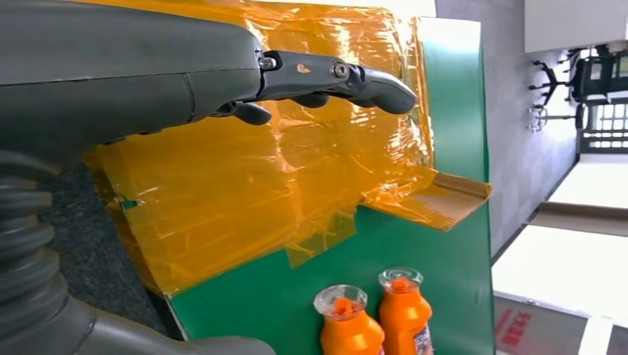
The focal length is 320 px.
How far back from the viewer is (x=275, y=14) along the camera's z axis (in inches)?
13.53

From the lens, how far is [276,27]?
345 millimetres

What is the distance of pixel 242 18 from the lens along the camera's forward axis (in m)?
0.315
